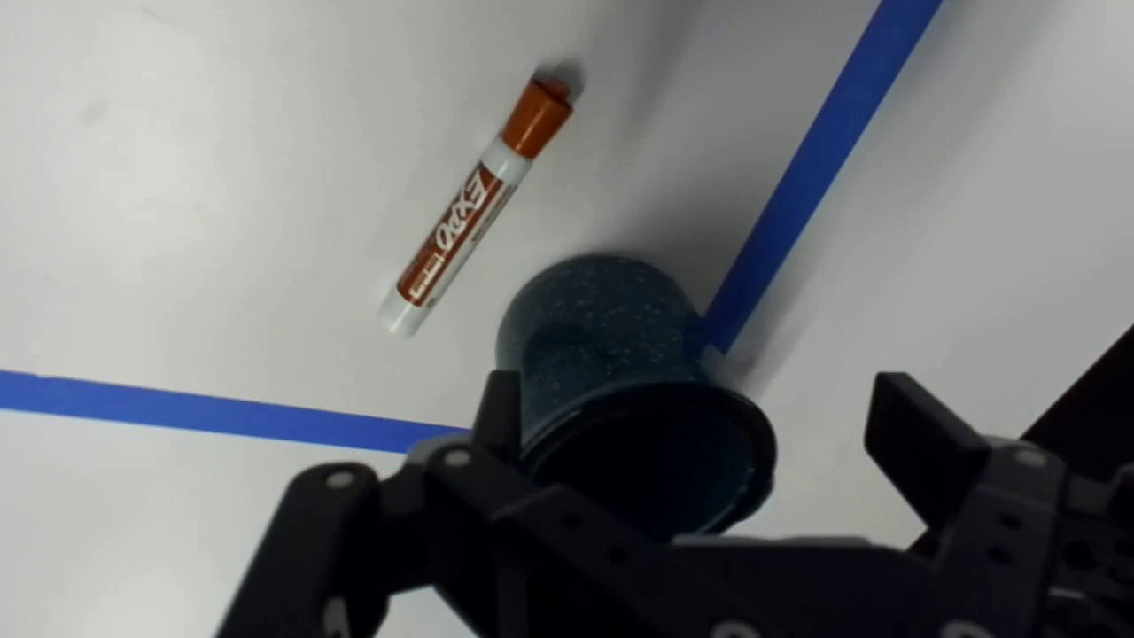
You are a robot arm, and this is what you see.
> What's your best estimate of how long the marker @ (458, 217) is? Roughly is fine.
5 in
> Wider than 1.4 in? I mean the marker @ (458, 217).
nope
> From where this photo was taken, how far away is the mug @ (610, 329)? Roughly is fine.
10 in
